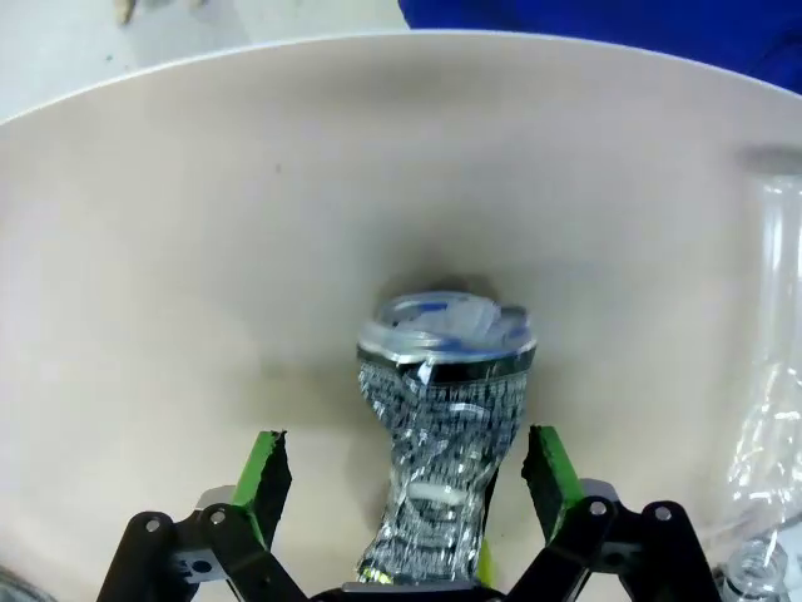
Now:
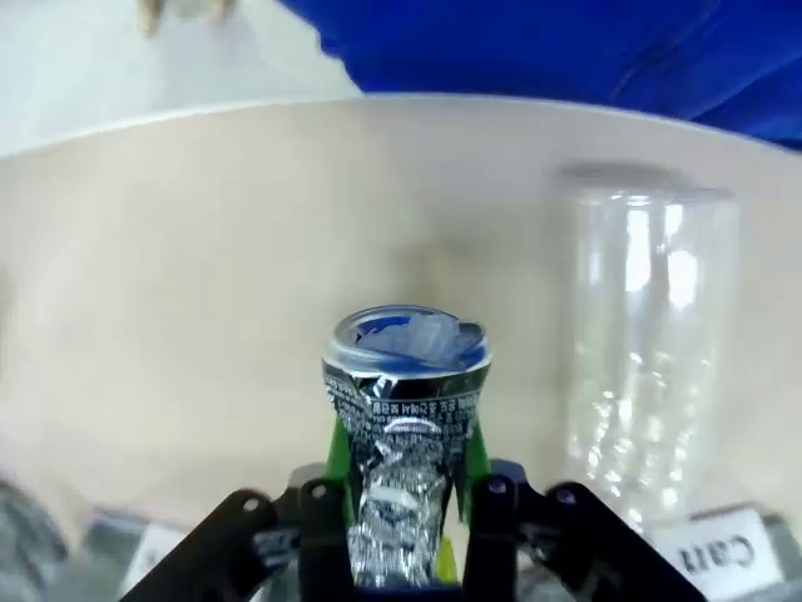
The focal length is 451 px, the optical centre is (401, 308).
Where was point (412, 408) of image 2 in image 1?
moved
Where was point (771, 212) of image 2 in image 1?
out of view
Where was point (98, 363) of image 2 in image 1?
[97, 435]
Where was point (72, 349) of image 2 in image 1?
[57, 416]
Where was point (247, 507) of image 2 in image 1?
on the gripper
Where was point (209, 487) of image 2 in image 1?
hidden
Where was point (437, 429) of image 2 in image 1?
moved
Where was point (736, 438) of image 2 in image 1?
out of view
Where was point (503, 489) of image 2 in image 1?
on the gripper
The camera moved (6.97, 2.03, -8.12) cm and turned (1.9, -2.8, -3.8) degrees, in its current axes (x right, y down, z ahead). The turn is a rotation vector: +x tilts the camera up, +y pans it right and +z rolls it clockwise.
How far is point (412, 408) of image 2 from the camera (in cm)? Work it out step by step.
Match in image 1: it moved, so can't triangulate
Estimated depth ≈ 11.8 cm
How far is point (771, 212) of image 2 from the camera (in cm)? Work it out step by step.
Match in image 1: out of view, so can't triangulate
Estimated depth ≈ 21.8 cm
